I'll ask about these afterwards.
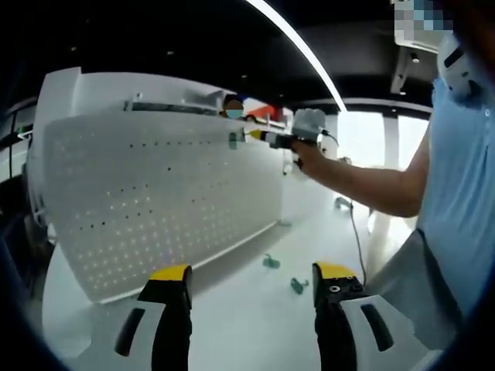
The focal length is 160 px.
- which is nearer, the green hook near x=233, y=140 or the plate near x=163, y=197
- the plate
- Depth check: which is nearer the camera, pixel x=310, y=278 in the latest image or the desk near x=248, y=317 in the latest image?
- the desk near x=248, y=317 in the latest image
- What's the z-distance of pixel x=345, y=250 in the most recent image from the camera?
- 0.428 m
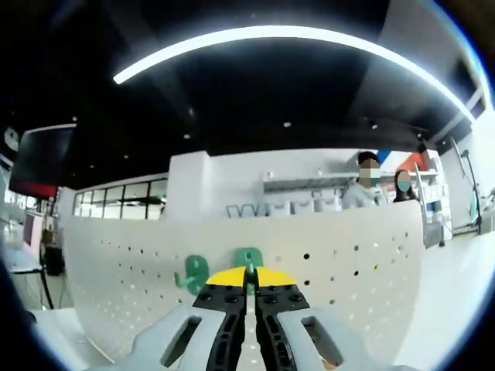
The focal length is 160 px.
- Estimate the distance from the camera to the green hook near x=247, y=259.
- 0.135 m
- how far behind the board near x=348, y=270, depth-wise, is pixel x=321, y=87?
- 1.476 m
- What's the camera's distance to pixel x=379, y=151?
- 2.615 m
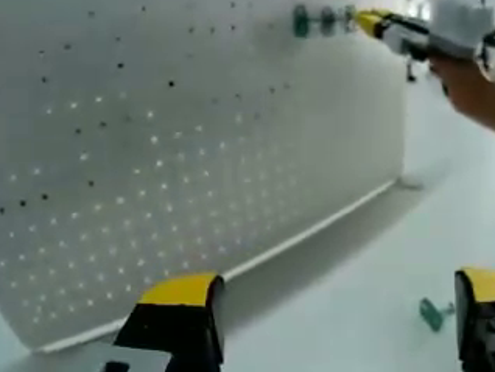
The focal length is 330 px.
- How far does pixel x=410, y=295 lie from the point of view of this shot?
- 0.351 m
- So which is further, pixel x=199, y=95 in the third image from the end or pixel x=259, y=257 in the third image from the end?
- pixel x=199, y=95 in the third image from the end
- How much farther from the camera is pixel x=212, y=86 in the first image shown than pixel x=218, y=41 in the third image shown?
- 2.549 m
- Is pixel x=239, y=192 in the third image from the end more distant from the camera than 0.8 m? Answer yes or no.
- no
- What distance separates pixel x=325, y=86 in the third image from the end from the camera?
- 3.194 m
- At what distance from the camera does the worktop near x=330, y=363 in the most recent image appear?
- 0.294 m
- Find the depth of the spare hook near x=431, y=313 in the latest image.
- 0.299 m
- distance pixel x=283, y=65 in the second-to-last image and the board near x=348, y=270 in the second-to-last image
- 1.931 m
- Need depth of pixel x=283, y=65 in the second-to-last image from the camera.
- 1.379 m
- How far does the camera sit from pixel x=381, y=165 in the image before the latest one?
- 2.551 m
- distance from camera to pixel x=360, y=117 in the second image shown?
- 1.999 m
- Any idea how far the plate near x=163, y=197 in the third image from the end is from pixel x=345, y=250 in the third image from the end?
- 0.521 m
